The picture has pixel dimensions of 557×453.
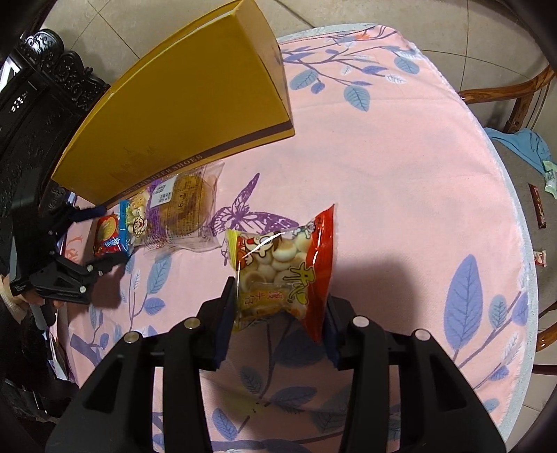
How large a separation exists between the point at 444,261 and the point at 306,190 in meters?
0.108

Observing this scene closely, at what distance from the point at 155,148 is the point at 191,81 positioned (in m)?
0.084

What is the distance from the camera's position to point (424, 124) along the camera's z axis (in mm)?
135

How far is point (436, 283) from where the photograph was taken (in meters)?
0.098

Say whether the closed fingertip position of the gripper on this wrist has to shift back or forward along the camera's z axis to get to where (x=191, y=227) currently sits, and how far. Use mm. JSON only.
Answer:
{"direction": "forward", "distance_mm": 34}

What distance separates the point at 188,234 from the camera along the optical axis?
6.46 inches

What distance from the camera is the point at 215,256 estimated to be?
0.160 meters

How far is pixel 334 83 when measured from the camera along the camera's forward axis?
18.9 centimetres

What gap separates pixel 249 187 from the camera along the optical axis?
172 millimetres

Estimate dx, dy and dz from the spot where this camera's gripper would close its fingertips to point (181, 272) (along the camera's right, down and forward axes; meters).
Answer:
(-0.081, 0.001, 0.037)

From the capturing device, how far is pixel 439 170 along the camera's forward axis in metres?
0.119

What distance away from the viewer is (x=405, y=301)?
103mm

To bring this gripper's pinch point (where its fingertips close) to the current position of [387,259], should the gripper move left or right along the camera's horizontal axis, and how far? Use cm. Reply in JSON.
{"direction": "right", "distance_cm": 6.6}

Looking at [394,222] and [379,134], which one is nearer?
[394,222]

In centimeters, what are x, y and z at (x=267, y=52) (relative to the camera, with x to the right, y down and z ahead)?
(-0.8, -15.1, 13.7)

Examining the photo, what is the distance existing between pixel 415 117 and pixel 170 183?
0.743 ft

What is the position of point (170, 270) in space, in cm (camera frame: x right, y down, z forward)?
(-9.4, 3.8, 17.1)

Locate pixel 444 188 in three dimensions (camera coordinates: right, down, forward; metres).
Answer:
(0.117, -0.028, 0.114)

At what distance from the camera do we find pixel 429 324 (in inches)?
3.59

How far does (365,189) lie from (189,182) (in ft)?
0.454

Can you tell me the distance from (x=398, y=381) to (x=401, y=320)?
0.038m

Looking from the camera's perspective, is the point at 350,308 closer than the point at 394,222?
Yes

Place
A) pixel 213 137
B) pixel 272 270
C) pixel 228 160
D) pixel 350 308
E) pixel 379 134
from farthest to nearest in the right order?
pixel 228 160 > pixel 213 137 > pixel 379 134 > pixel 272 270 > pixel 350 308

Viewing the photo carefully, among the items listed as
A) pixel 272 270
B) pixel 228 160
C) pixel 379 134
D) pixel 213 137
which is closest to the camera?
pixel 272 270

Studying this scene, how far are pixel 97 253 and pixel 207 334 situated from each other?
9.35 inches

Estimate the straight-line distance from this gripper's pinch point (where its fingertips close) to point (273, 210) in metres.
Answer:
0.056

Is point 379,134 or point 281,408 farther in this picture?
point 379,134
